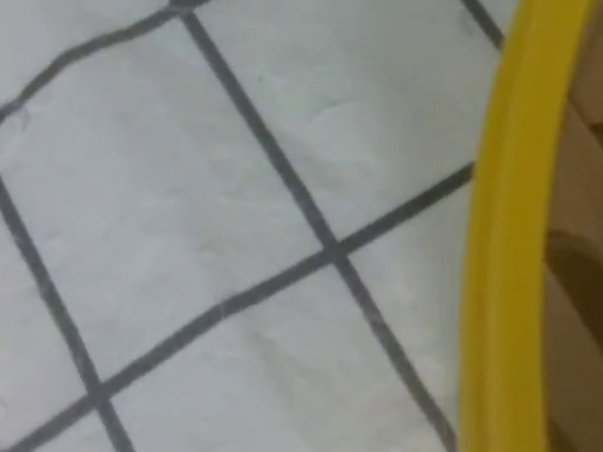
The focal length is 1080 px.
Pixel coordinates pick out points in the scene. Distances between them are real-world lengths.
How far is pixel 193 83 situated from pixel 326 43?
0.023m

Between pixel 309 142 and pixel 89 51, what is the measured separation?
0.040 metres

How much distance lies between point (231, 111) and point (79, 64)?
0.089 feet

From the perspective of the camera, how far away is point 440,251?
0.554 ft

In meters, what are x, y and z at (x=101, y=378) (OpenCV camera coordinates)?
(-0.031, 0.024, 0.179)

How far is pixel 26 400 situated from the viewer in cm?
18.1

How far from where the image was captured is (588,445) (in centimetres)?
12.6

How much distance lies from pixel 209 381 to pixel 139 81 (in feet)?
0.165

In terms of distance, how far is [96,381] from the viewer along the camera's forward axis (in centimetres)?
17.9

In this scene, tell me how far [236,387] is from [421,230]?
0.125 feet

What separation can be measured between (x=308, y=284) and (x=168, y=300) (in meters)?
0.022

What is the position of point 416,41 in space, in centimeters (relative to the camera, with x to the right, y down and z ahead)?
(1.9, -3.0, 17.5)

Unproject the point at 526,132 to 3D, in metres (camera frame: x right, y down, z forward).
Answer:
(0.021, -0.009, 0.099)

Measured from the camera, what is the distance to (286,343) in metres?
0.176

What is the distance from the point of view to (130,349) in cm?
17.9

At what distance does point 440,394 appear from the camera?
0.550 feet

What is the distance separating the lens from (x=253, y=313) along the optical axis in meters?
0.177

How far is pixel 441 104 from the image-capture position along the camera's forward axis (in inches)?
6.76
